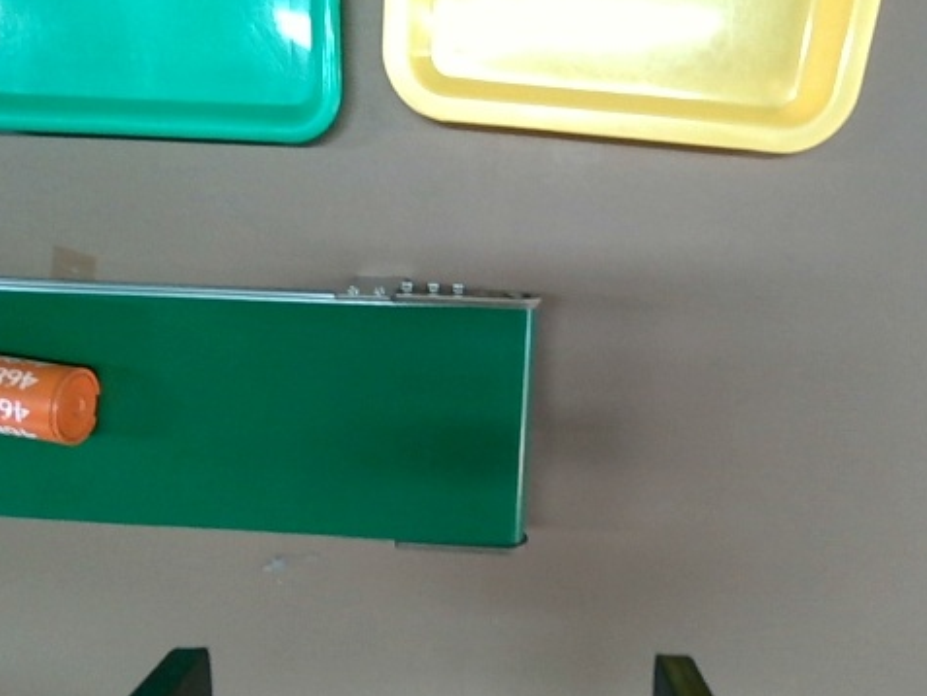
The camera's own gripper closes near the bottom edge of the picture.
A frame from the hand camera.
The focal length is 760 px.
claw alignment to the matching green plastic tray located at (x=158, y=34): 18.4 centimeters to the left; 24.3 centimeters up
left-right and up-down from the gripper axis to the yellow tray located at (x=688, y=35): 12.8 centimeters to the right; 23.5 centimeters up
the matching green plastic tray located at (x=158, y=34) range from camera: 44.5 centimeters
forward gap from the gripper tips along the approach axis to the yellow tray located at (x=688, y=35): 29.4 centimeters
